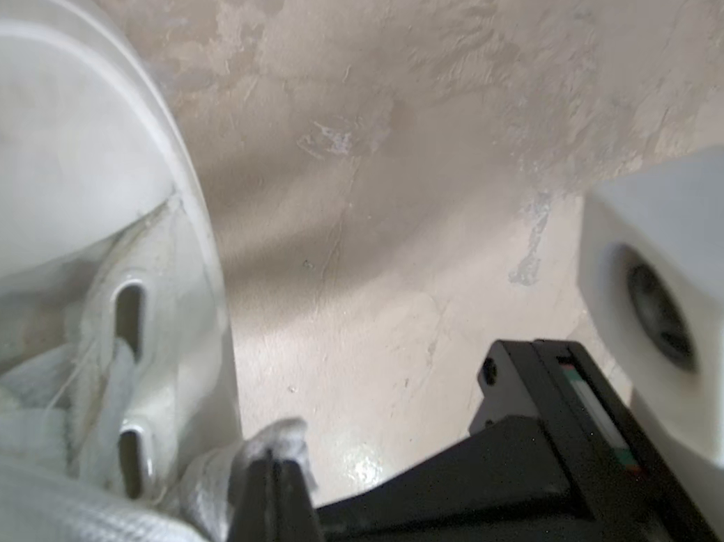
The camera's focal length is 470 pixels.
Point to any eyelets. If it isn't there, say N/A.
(129, 316)
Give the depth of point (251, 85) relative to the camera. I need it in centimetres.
approximately 15 cm
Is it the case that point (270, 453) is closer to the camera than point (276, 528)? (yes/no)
no
